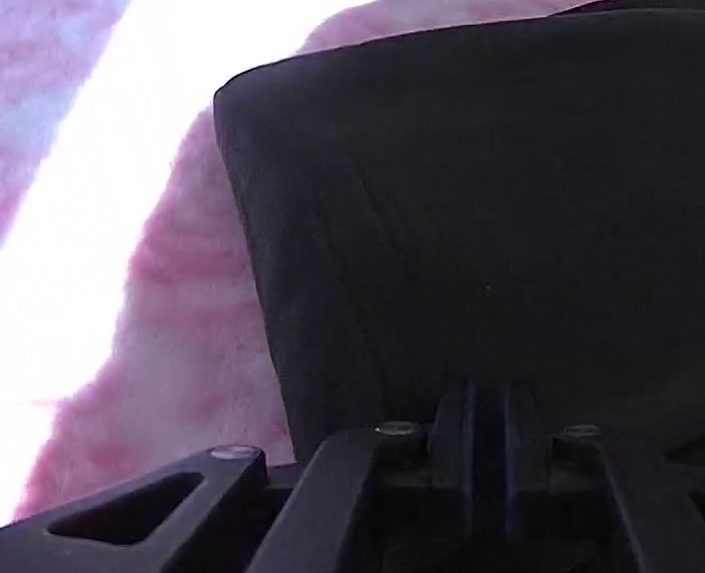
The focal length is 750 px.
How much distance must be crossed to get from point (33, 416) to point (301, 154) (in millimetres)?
107

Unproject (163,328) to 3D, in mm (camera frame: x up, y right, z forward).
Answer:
(-13, -55, 217)

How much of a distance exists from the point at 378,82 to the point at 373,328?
9.0 cm

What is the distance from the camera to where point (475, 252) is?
187mm

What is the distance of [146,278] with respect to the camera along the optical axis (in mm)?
230

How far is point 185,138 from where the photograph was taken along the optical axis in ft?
0.911

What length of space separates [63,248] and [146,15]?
159 mm

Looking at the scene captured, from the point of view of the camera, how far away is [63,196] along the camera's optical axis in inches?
10.18

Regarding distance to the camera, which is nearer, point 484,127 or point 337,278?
point 337,278

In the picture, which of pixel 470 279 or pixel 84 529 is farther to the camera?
pixel 470 279

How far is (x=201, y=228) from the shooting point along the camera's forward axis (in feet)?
0.797

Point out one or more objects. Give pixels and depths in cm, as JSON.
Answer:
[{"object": "pink bedspread", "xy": [11, 139], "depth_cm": 28.5}]

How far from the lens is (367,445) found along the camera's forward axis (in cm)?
10.2

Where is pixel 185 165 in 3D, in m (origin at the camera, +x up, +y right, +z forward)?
(0.042, -0.061, 0.266)

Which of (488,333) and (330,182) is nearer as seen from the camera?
(488,333)

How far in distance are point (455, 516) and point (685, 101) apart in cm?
17.0

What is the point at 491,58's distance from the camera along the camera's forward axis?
0.232 m

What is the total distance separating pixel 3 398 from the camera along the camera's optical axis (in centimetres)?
20.2
